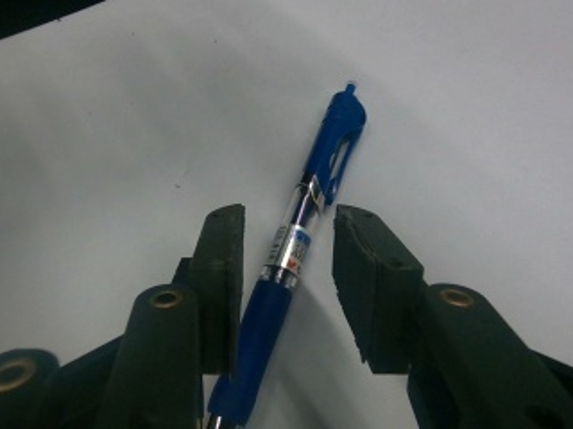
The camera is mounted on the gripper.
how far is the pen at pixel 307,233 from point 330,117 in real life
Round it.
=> Looks like 2 inches.
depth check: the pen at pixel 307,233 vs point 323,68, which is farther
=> Point 323,68.
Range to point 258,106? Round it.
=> It's 7 inches away.
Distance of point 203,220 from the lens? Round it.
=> Close to 6 inches.
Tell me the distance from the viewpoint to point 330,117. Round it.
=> Approximately 6 inches.
